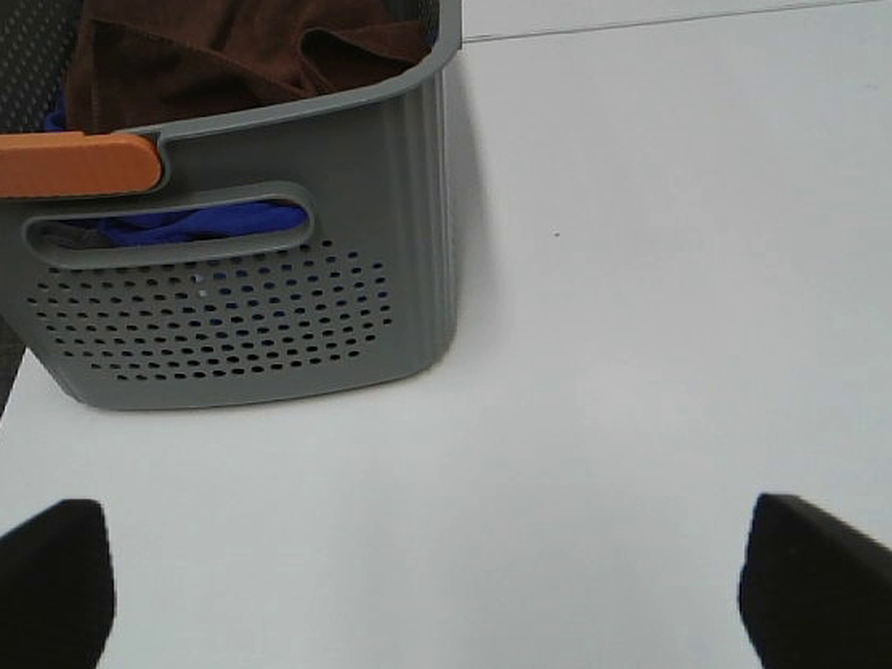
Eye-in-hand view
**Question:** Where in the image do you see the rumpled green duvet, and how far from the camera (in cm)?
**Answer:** I can't see the rumpled green duvet here.

**Question:** Give a pixel on the orange handle, and its distance along the optical axis in cm.
**Answer:** 37,159, 29.5 centimeters

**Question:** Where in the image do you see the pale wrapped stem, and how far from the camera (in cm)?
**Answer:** The camera can't see the pale wrapped stem from here.

**Question:** how far away is the grey perforated basket at pixel 238,315 from the camera in this shot
I need it in cm. Reply in plain English.
**Answer:** The depth is 38.1 centimeters.

